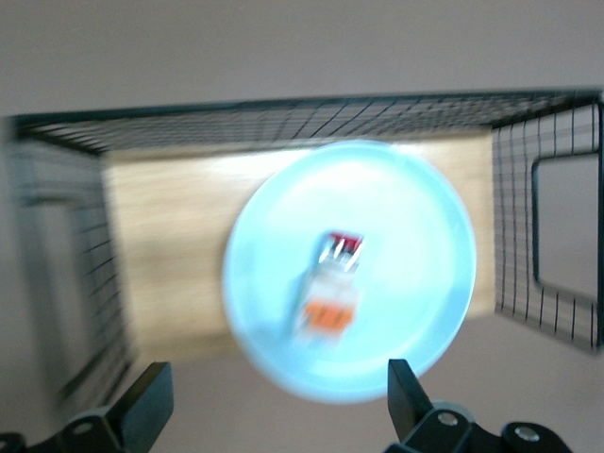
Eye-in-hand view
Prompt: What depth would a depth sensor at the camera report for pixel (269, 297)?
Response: ~28.4 cm.

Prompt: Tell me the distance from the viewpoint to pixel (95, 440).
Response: ~9.8 cm.

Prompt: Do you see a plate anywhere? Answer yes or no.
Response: Yes.

